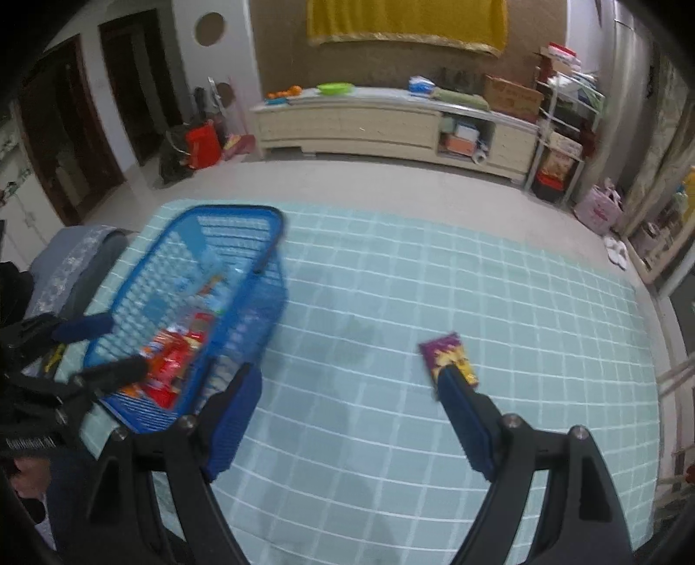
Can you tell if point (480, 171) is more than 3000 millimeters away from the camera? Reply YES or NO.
NO
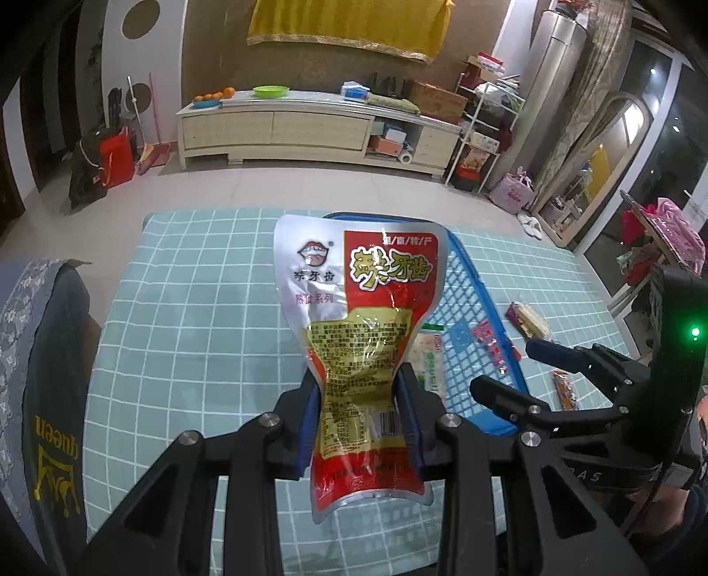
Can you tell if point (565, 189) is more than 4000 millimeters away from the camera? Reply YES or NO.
NO
